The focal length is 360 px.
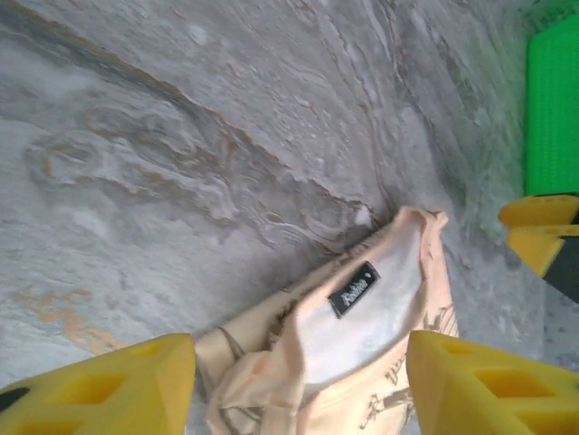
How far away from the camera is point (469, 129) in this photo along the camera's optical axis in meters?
0.440

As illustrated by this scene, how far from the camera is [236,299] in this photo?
0.210 meters

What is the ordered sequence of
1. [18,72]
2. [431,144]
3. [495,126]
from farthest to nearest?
[495,126] → [431,144] → [18,72]

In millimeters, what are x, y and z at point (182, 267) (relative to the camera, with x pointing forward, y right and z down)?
(187, -59, 26)

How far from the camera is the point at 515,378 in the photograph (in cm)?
7.0

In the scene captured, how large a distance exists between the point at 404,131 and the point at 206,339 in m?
0.256

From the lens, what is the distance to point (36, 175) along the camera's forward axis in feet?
0.476

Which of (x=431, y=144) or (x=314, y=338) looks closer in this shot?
(x=314, y=338)

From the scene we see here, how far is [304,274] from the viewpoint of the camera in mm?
247

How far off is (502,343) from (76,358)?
552 mm

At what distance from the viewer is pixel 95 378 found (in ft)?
0.233

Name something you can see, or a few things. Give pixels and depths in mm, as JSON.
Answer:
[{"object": "t-shirt", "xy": [380, 354], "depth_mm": 231}]

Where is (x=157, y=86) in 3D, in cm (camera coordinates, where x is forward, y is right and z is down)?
(17.9, -6.9, -6.7)

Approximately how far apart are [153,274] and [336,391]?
0.122 m

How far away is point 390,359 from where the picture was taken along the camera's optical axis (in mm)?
235

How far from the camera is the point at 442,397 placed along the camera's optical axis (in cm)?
7.2

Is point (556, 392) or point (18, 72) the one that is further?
point (18, 72)

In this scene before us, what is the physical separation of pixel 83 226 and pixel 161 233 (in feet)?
0.116
